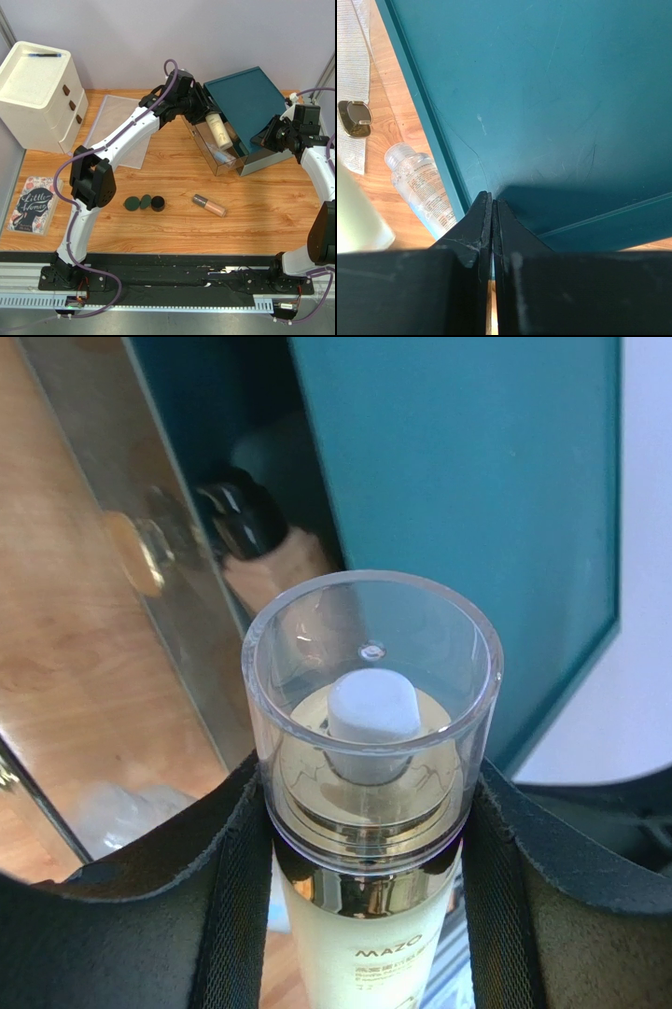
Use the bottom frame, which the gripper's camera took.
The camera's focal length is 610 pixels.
From where the picture was taken, the bottle at (372, 687) is about 10.7 cm away.
The black cap at (263, 540) lies roughly 11.7 cm from the fingertips.
